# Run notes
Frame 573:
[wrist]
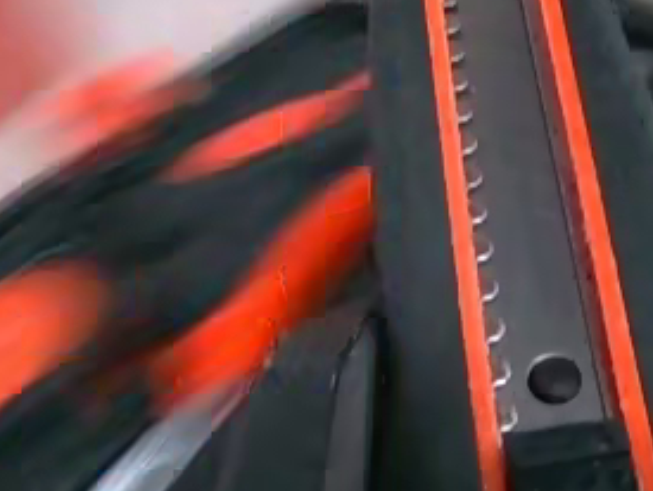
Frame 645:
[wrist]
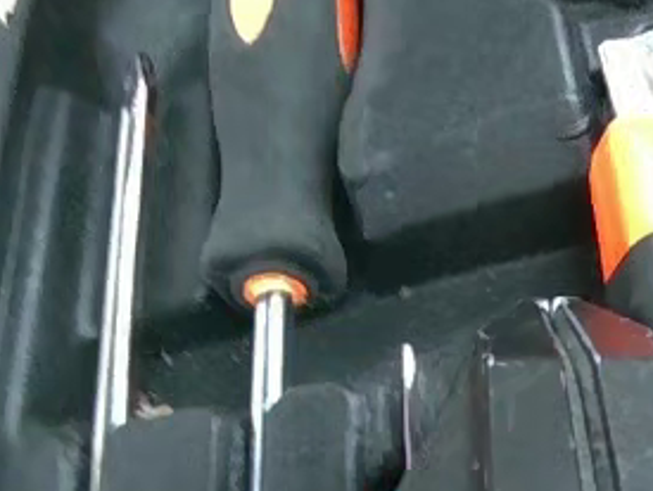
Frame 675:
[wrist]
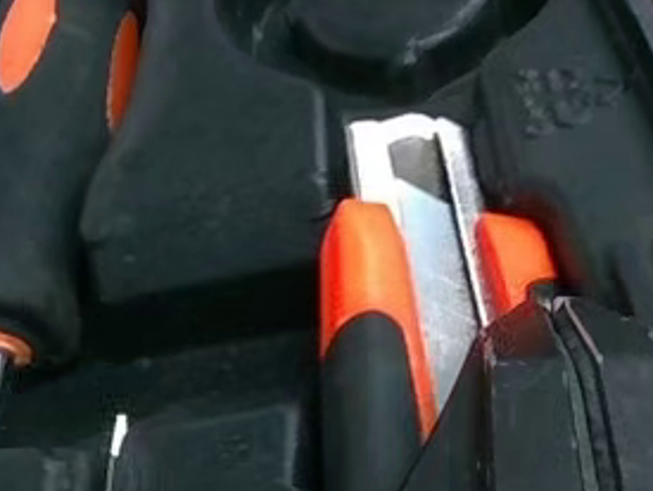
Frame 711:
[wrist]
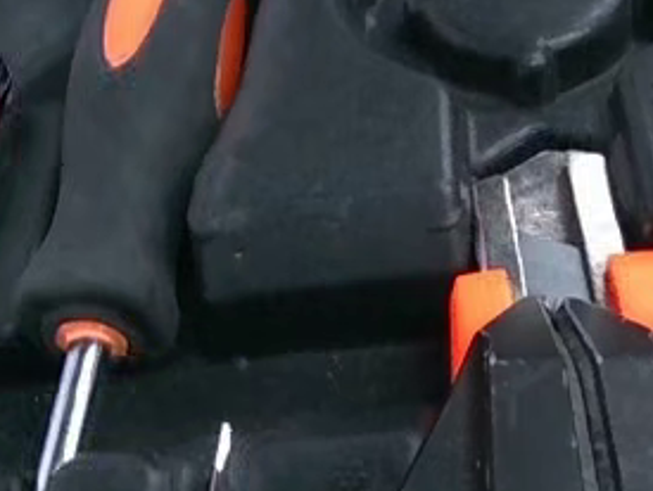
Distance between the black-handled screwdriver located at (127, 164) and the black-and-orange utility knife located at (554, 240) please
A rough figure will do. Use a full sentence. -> In the real scene, the black-handled screwdriver located at (127, 164) and the black-and-orange utility knife located at (554, 240) are separated by 6cm, point to point.
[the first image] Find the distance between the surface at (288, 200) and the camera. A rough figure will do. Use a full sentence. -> Seen from the camera, the surface at (288, 200) lies at a depth of 24cm.
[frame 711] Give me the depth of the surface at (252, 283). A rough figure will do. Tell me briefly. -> The camera depth at the surface at (252, 283) is 12cm.
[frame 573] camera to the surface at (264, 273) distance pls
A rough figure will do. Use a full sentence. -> As far as I can tell, the surface at (264, 273) is 22cm from the camera.
